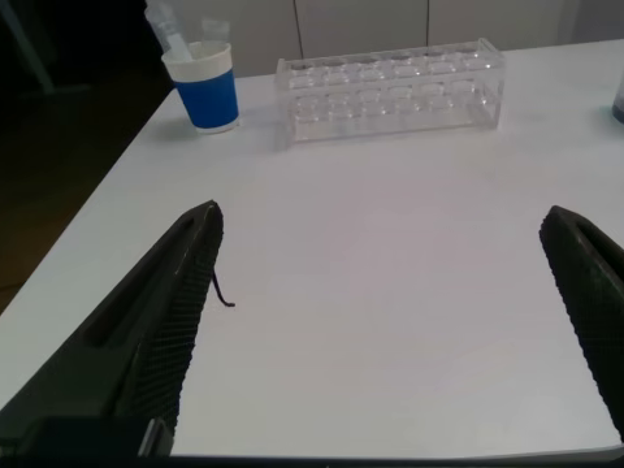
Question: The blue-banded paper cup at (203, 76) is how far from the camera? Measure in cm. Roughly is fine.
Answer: 46

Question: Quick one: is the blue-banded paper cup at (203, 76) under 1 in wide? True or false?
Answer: false

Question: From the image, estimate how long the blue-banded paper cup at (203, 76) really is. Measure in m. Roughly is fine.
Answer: 0.10

